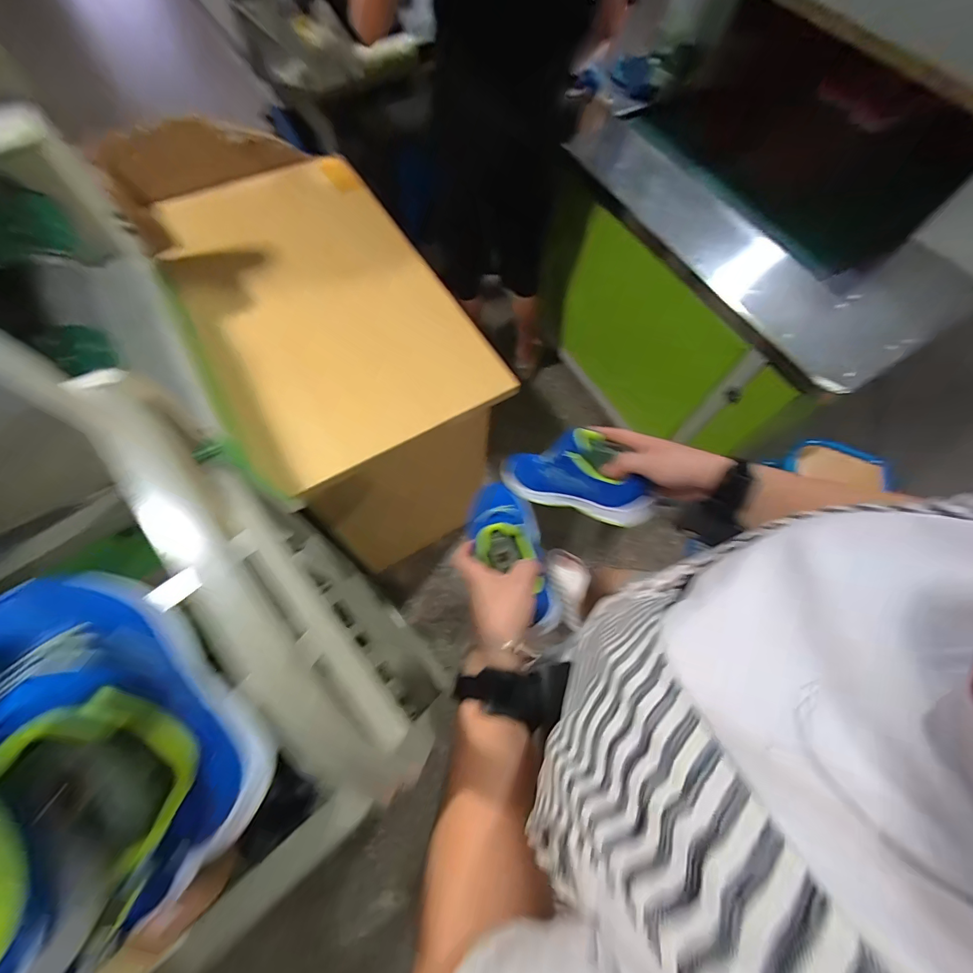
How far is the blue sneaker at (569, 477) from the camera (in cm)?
55.9
